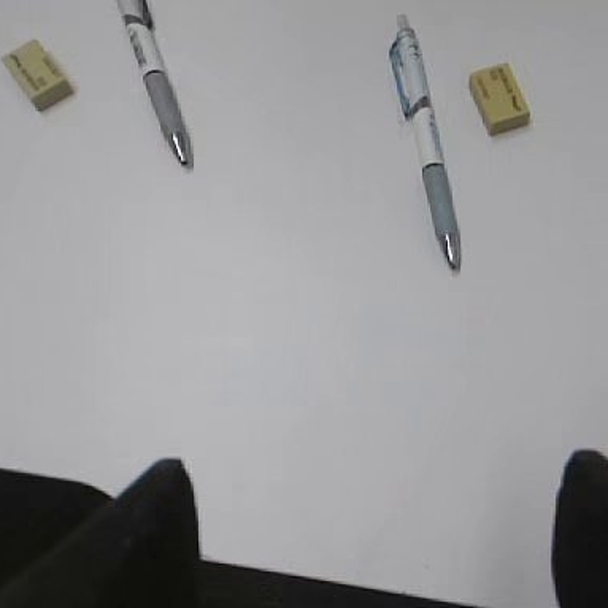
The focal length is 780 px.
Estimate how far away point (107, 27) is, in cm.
42.1
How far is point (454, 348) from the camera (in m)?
0.364
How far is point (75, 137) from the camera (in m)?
0.402
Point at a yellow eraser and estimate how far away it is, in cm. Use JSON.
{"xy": [499, 99], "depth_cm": 39.2}
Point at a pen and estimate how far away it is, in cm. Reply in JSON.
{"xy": [407, 59], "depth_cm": 40.3}
